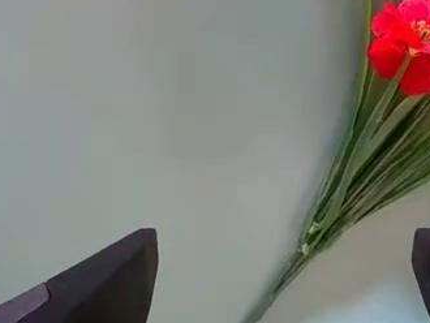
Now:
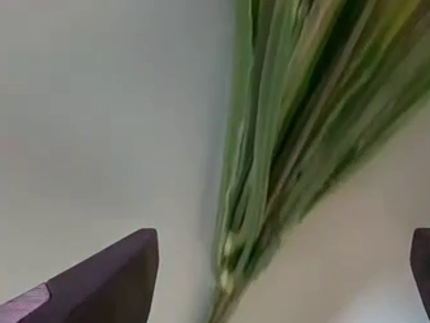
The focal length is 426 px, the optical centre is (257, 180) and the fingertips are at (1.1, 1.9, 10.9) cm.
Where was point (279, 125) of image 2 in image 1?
[355, 172]
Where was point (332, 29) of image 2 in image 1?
[390, 135]
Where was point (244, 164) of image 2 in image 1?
[333, 185]
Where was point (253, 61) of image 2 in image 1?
[350, 139]
